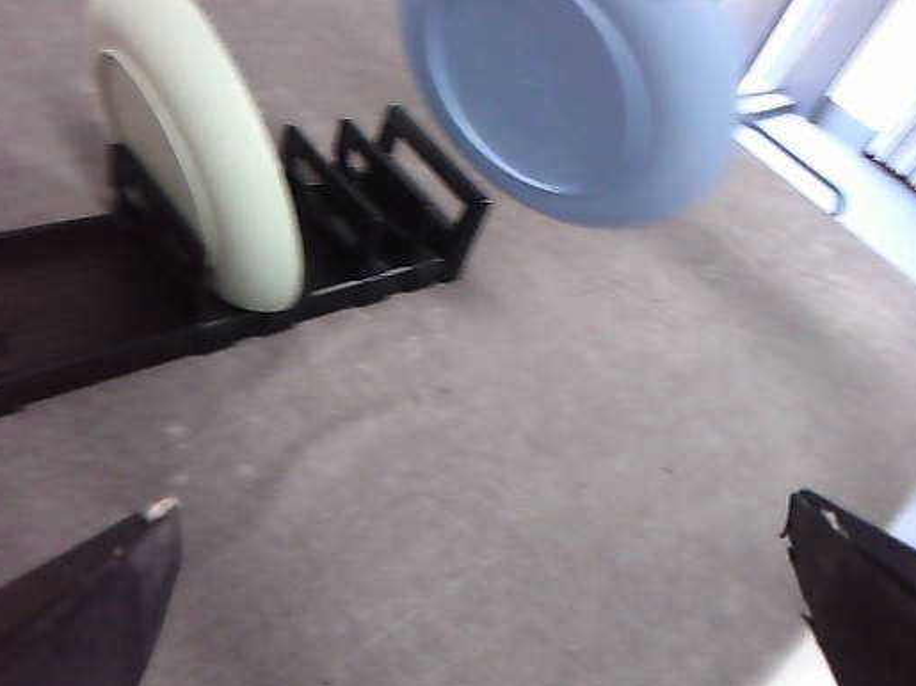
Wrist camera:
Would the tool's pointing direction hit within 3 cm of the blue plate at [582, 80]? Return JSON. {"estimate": false}
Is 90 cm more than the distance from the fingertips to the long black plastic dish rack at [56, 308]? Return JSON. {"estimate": true}
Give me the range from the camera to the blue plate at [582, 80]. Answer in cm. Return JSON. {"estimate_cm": 38}
